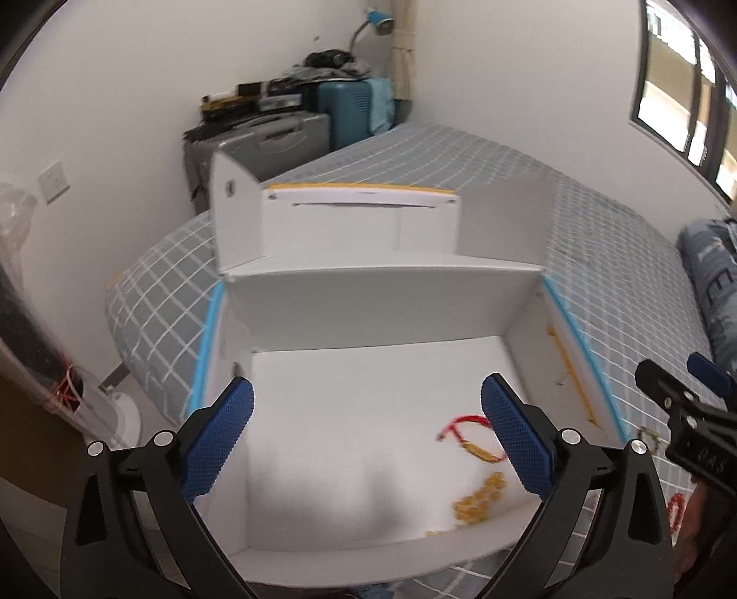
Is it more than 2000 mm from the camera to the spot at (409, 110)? no
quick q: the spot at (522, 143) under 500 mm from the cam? no
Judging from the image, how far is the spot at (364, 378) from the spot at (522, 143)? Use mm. around 1183 mm
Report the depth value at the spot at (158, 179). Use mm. around 646 mm
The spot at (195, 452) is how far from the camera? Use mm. around 62 mm
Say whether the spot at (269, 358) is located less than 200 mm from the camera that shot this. no
